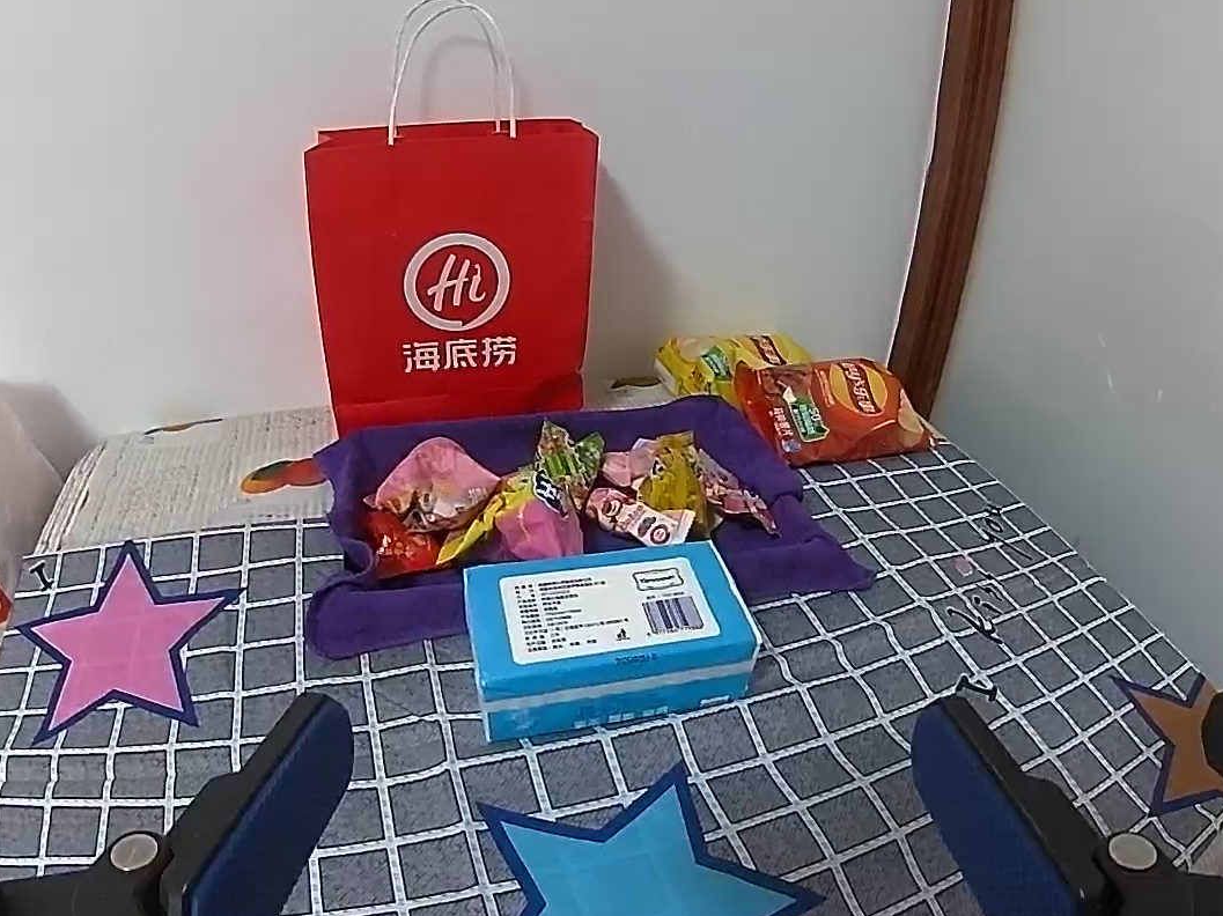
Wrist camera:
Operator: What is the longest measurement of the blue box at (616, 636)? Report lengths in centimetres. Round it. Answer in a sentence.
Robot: Taking its longest dimension, the blue box at (616, 636) measures about 15 centimetres.
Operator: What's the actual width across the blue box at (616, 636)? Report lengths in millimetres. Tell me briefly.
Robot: The blue box at (616, 636) is roughly 99 millimetres across.
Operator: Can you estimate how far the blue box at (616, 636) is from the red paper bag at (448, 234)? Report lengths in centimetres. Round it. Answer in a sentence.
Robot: The red paper bag at (448, 234) and the blue box at (616, 636) sit about 33 centimetres from each other.
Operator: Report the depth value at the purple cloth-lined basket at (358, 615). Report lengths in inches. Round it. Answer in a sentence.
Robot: Measured from the camera, the purple cloth-lined basket at (358, 615) is 16 inches away.
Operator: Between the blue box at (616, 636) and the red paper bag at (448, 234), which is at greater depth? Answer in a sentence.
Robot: Given the blue box at (616, 636) and the red paper bag at (448, 234), the farther one from the lens is the red paper bag.
